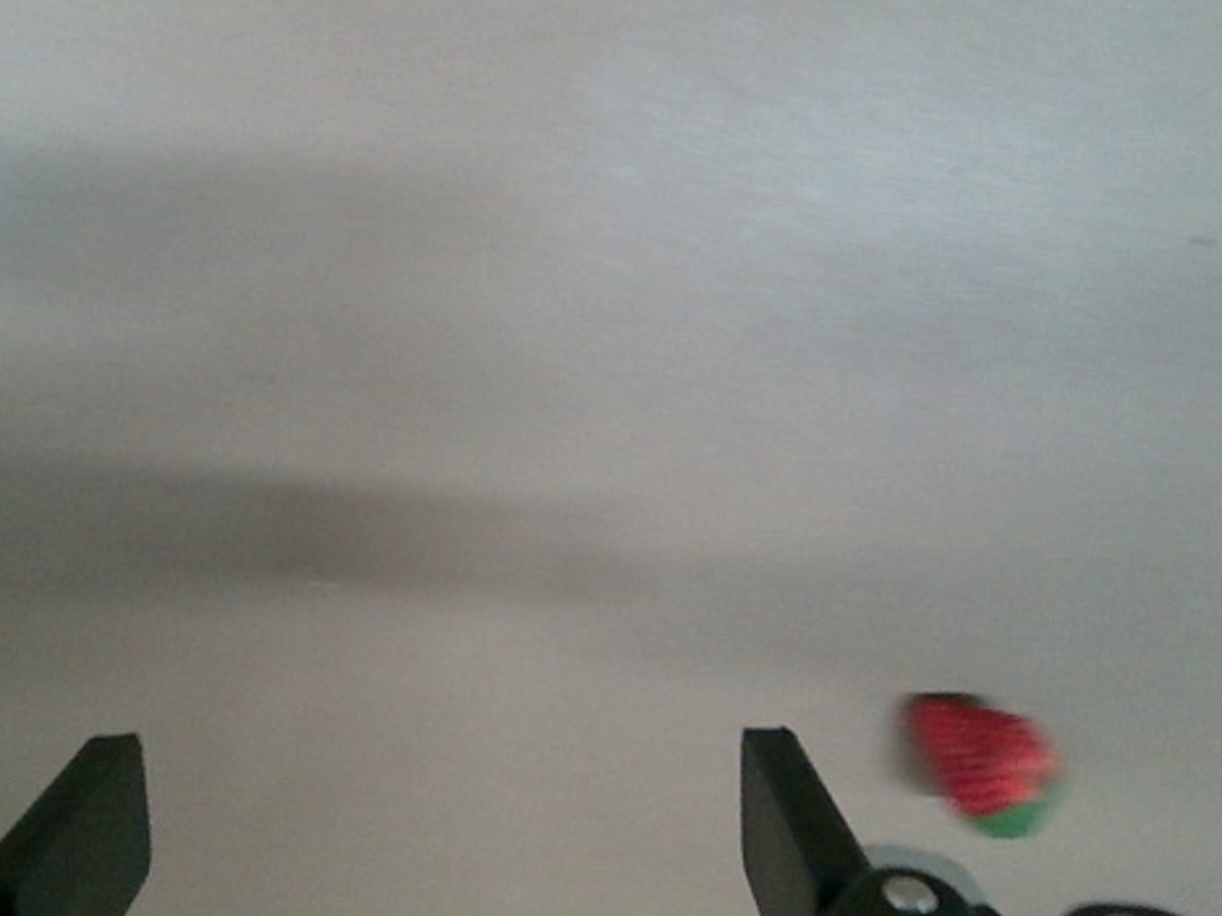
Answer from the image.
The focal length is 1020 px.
Before I do anything, I need to know how wide the strawberry @ column 979, row 760 is.
1.2 inches
Where along the depth axis is the strawberry @ column 979, row 760, counting from the camera?
10.4 inches
